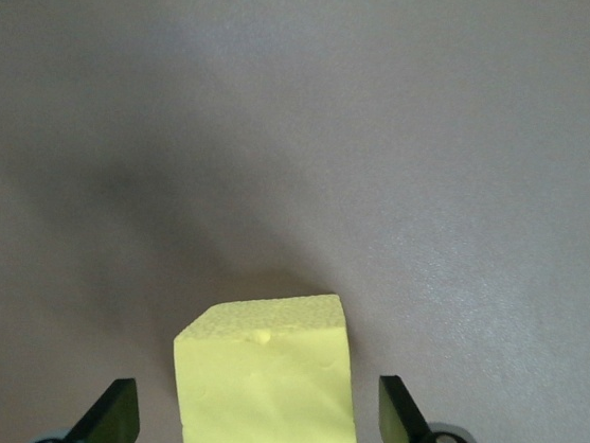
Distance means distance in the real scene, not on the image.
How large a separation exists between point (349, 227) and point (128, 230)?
0.104 meters

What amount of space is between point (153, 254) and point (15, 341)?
8.3cm

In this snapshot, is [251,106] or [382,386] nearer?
[382,386]

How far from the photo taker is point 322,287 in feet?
0.623

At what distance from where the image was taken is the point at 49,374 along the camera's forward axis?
19.6cm

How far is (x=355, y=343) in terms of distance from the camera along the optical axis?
190mm

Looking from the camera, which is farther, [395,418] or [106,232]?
[106,232]

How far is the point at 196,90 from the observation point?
0.191m

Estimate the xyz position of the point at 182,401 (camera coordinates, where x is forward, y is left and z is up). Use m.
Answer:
(0.131, 0.037, -0.059)

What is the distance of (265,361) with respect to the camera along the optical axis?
0.131 metres

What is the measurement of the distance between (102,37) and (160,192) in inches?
3.07

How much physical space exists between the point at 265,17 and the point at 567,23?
0.134 meters

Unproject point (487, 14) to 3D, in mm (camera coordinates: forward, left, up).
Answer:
(186, -86, 92)

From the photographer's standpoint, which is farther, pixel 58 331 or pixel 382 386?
pixel 58 331

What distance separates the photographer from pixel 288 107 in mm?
190

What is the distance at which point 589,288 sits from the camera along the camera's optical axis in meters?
0.185

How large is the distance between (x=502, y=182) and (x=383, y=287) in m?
0.071

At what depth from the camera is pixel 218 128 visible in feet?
0.627

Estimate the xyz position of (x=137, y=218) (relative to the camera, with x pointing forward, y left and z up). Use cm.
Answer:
(19.3, 7.5, 0.1)

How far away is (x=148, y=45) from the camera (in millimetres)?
192

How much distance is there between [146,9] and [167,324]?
0.149 m
